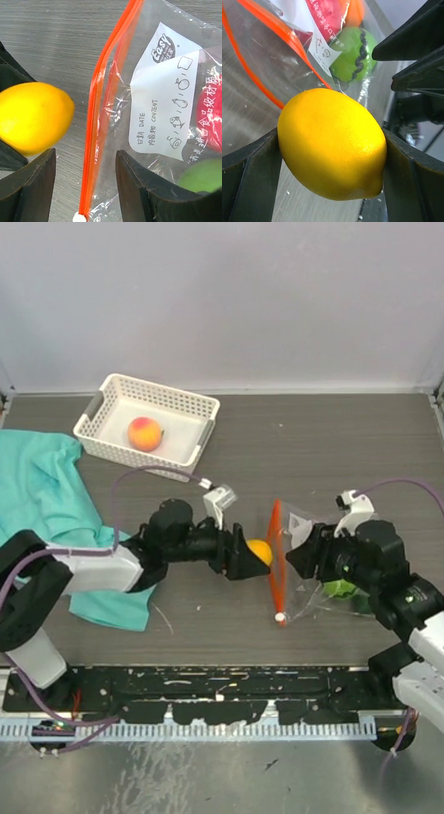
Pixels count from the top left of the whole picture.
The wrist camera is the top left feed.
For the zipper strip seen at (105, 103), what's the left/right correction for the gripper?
1.7 cm to the right
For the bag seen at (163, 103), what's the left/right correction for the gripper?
6.6 cm to the right
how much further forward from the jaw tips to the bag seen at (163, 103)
5.2 cm
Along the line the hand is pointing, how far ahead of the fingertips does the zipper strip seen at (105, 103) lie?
6.0 cm
